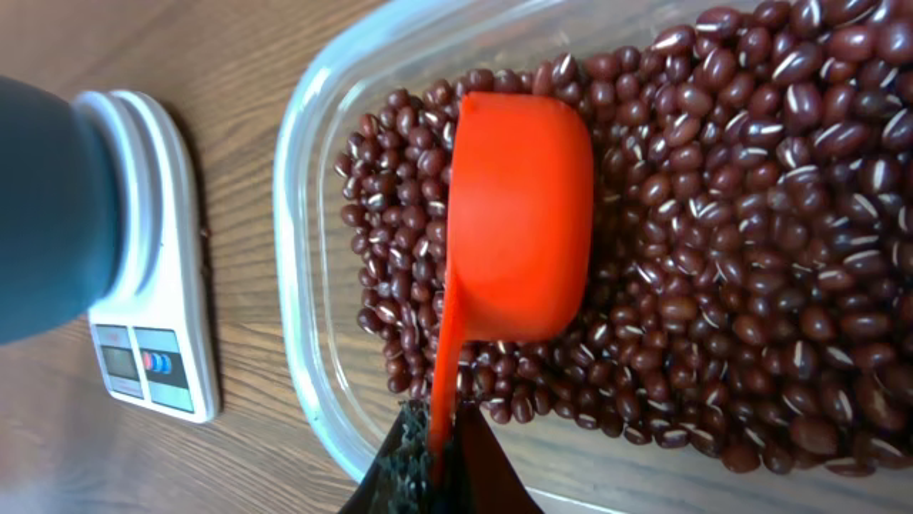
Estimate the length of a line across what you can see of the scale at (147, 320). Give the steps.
True size ≈ 21.2 cm
Edge pixels: (123, 92), (159, 411)
Apparent size = √((159 − 123)² + (411 − 92)²) = 321 px
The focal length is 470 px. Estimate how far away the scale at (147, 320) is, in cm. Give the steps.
Distance from the camera = focal length × true size / apparent size = 470 × 21.2 / 321 = 31.0 cm
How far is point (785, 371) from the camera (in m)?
0.09
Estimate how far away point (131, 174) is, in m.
0.27
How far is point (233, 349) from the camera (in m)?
0.28
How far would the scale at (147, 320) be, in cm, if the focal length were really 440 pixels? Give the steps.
Distance from the camera = focal length × true size / apparent size = 440 × 21.2 / 321 = 29.1 cm
